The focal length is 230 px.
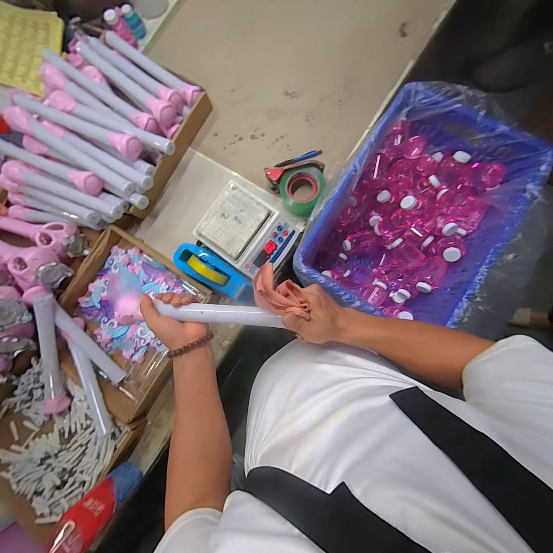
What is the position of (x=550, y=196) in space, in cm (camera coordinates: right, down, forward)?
(215.1, -62.7, 183.9)

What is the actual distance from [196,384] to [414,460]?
274mm

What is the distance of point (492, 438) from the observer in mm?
164

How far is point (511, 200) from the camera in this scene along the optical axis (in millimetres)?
509

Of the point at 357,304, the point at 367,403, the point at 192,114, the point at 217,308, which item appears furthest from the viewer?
the point at 192,114

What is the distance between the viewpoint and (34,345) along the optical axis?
1.962ft

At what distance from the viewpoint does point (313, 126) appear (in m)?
0.648

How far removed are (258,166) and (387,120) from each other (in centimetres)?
33.5

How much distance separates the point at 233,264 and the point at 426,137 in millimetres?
600

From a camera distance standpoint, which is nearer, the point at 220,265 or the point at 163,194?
the point at 220,265

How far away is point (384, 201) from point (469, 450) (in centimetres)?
61.2

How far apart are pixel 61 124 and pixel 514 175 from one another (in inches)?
43.02

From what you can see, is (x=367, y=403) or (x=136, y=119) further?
(x=136, y=119)

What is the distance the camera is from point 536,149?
0.502m

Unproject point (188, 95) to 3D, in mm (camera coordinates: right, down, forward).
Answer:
(-235, -485, 628)

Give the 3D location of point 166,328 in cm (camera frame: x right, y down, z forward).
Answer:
(-16.5, 7.8, 35.2)

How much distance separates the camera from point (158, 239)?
2.222 ft

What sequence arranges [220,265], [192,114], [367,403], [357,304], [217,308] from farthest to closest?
1. [192,114]
2. [220,265]
3. [357,304]
4. [217,308]
5. [367,403]

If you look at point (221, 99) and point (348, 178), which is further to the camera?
point (221, 99)

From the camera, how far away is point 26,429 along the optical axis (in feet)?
2.192

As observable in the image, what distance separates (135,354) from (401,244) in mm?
784

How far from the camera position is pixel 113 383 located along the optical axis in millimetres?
617

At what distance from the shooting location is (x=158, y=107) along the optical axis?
58.9 cm
